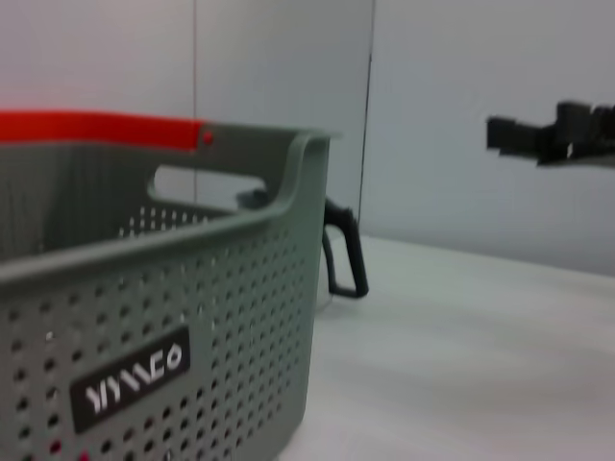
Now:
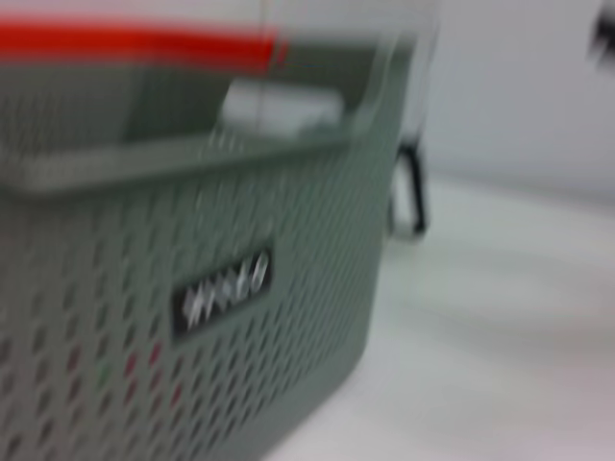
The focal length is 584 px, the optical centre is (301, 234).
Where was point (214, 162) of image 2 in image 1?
[118, 255]
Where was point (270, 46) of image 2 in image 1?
[198, 127]
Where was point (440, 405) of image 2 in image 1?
out of view
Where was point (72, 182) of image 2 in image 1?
out of view
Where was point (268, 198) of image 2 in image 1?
[182, 284]
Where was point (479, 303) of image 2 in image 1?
[416, 367]
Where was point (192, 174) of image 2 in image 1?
[94, 268]
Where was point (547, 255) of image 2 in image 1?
[481, 314]
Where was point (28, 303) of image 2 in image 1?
out of view
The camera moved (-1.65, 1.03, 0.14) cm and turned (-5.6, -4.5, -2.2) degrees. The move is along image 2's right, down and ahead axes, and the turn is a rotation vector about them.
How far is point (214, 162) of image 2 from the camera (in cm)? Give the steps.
In image 1: (118, 255)
Lens distortion: small
With the camera's turn undone = (118, 255) rotated by (5.6, 4.5, 2.2) degrees = (167, 192)
Shift in x = 167 - 214 = -47 px
Pixels from centre = 167 - 301 = -134 px
Depth = (focal length × move right - pixels from centre × move ahead) / shift = (584 × (-1.65) - (-134) × 0.14) / (-47) = (-963.6 - (-18.76)) / (-47) = -944.84 / (-47) = 20.1 cm
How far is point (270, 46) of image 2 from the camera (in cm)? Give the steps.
In image 1: (198, 127)
Lens distortion: small
With the camera's turn undone = (198, 127) rotated by (5.6, 4.5, 2.2) degrees = (248, 65)
Shift in x = 248 - 270 = -22 px
Pixels from centre = 248 - 301 = -53 px
Depth = (focal length × move right - pixels from centre × move ahead) / shift = (584 × (-1.65) - (-53) × 0.14) / (-22) = (-963.6 - (-7.42)) / (-22) = -956.18 / (-22) = 43.5 cm
